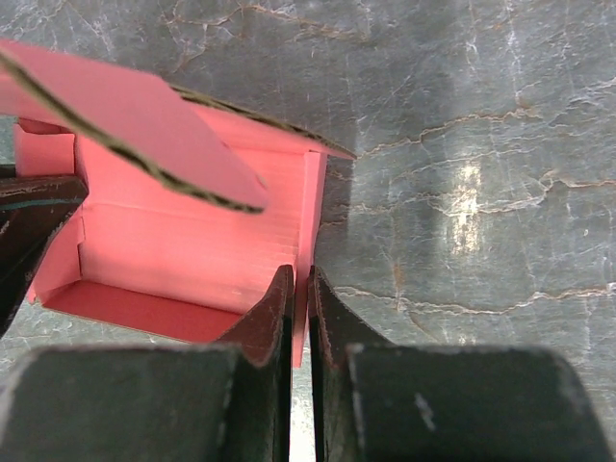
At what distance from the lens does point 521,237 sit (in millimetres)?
135

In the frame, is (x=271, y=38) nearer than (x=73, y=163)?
Yes

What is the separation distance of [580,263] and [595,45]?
0.072 metres

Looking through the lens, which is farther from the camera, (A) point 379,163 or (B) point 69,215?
(B) point 69,215

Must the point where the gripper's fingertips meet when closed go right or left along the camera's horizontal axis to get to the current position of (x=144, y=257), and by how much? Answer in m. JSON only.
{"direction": "left", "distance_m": 0.074}

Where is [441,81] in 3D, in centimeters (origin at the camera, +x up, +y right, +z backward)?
(5.3, 4.7, -13.1)

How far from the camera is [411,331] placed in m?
0.154

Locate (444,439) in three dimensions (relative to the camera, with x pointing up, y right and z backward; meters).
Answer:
(-0.016, 0.011, -0.029)

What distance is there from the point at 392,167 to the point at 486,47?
1.97 inches

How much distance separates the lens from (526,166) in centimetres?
13.0

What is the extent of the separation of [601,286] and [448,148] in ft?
0.239

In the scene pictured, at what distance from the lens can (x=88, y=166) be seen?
17.3 centimetres

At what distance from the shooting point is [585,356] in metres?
0.138

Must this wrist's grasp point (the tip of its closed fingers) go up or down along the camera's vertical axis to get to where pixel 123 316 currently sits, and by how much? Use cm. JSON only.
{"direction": "down", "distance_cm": 2.0}

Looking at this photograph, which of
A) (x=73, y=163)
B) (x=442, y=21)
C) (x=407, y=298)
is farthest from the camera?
(x=73, y=163)

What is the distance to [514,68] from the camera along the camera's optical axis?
0.124 metres

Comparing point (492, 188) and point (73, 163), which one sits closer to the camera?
point (492, 188)

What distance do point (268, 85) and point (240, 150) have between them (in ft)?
0.093

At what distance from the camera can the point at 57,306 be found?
0.172 m

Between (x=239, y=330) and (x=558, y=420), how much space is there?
2.71 inches

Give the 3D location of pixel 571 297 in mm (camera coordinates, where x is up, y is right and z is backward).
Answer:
(-24, 96, -135)

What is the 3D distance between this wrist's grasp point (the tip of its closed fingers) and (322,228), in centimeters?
2.2

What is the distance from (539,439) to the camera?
29mm

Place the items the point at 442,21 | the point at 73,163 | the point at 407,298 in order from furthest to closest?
the point at 73,163, the point at 407,298, the point at 442,21

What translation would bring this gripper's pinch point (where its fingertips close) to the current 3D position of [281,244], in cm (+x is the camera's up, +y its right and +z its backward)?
(1.3, -0.8, -1.0)

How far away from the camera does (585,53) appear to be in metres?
0.118
